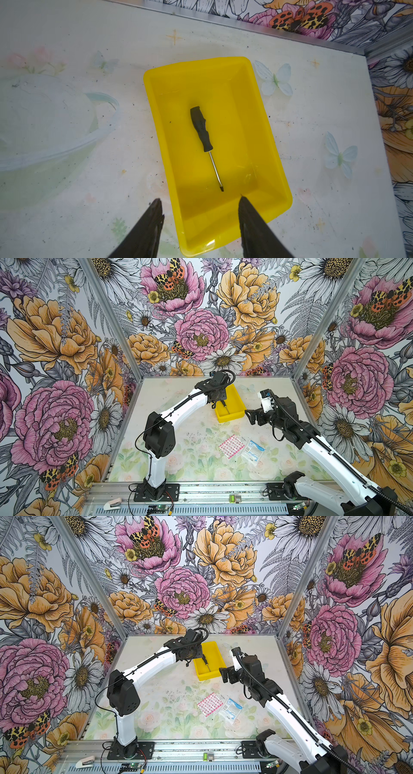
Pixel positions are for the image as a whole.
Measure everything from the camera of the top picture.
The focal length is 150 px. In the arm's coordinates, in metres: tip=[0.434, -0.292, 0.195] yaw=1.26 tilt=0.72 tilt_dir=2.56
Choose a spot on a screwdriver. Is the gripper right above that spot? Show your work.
Screwdriver: at (206, 143)
Where the gripper would land: (178, 177)
Error right in the image: about 0.048 m
Error up in the image: about 0.056 m
Image right, in the arm's axes = (cos(yaw), sin(yaw)) = (cos(1.26), sin(1.26)) = (0.306, 0.952)
Image up, in the arm's axes = (-sin(yaw), cos(yaw)) = (-0.952, 0.306)
Move = error right * image right + error up * image up = 0.048 * (0.306, 0.952) + 0.056 * (-0.952, 0.306) = (-0.039, 0.063) m
Target = tip + move = (0.434, -0.292) + (-0.039, 0.063) = (0.395, -0.229) m
Length of the move = sqrt((-0.039)^2 + 0.063^2) = 0.074 m
Lined up (within 0.02 m)? 0.074 >= 0.02, so no
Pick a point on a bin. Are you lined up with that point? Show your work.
Bin: at (196, 74)
Where the gripper would land: (178, 177)
Error right in the image: about 0.021 m
Error up in the image: about 0.158 m
Image right, in the arm's axes = (cos(yaw), sin(yaw)) = (cos(1.26), sin(1.26)) = (0.306, 0.952)
Image up, in the arm's axes = (-sin(yaw), cos(yaw)) = (-0.952, 0.306)
Move = error right * image right + error up * image up = 0.021 * (0.306, 0.952) + 0.158 * (-0.952, 0.306) = (-0.144, 0.068) m
Target = tip + move = (0.434, -0.292) + (-0.144, 0.068) = (0.290, -0.224) m
Length of the move = sqrt((-0.144)^2 + 0.068^2) = 0.159 m
Lined up (within 0.02 m)? 0.159 >= 0.02, so no
